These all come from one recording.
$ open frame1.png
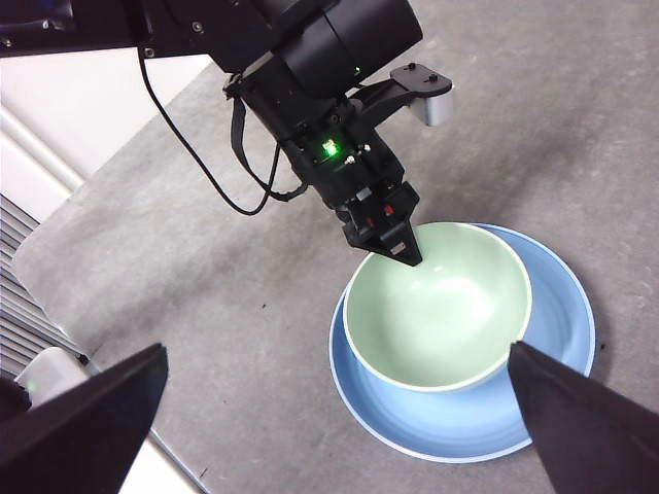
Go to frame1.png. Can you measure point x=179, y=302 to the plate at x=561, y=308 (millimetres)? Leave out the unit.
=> 386
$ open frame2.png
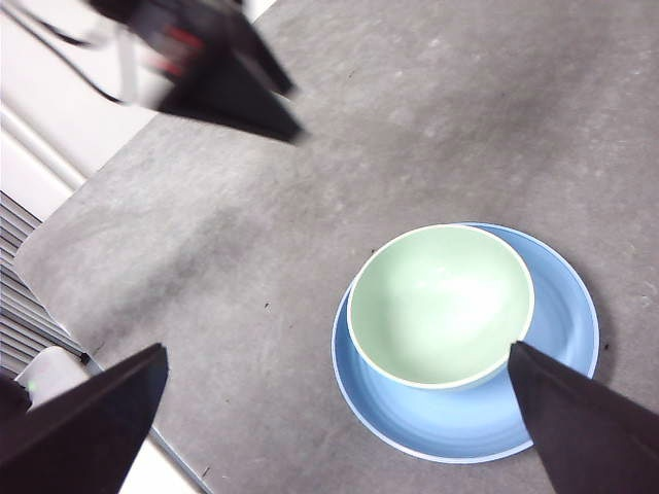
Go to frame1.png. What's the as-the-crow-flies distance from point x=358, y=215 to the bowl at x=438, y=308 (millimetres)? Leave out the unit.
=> 110
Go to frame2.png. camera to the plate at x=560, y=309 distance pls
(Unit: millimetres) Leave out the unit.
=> 352
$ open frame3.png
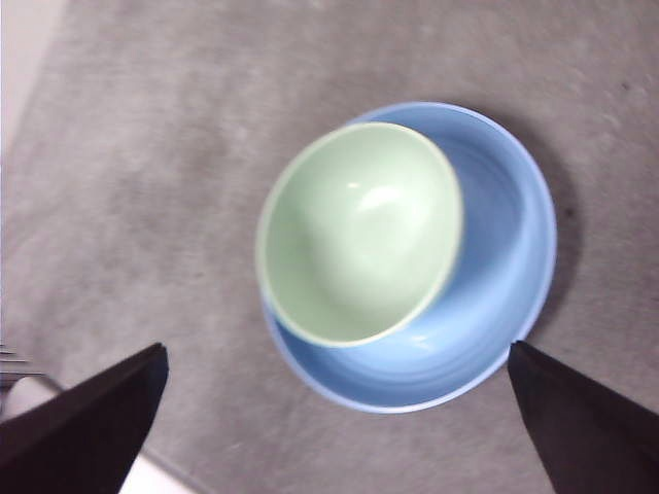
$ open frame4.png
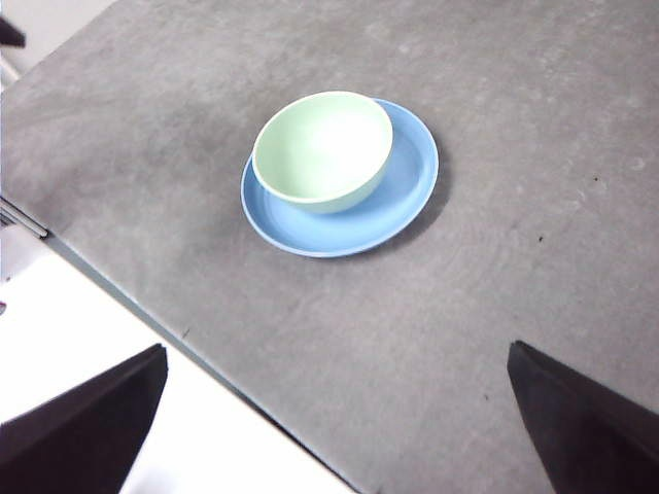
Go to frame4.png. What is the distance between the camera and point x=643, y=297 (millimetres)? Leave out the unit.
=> 363
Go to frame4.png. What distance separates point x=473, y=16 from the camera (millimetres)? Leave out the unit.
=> 566
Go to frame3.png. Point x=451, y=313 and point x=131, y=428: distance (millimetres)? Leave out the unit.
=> 216
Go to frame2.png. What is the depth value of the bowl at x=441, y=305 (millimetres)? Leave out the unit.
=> 392
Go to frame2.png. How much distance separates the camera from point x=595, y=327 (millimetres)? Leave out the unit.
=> 317
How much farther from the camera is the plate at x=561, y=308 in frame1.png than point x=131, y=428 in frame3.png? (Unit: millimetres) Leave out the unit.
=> 243
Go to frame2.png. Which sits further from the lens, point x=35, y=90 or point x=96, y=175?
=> point x=35, y=90
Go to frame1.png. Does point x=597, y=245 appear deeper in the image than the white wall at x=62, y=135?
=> no
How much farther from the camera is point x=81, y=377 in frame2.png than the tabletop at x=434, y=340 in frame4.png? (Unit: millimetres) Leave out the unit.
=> 125
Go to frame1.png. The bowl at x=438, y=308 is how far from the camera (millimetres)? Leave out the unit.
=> 385
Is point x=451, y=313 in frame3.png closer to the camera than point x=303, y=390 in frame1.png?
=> yes
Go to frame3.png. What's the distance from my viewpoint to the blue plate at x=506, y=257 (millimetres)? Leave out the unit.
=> 279
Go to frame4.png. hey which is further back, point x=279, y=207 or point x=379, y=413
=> point x=279, y=207
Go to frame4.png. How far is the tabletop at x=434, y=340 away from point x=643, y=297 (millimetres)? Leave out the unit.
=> 164
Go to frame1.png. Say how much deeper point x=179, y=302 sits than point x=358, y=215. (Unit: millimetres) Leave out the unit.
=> 182
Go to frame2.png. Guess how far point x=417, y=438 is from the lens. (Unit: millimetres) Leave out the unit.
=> 334
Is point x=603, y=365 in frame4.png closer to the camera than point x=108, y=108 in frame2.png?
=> yes
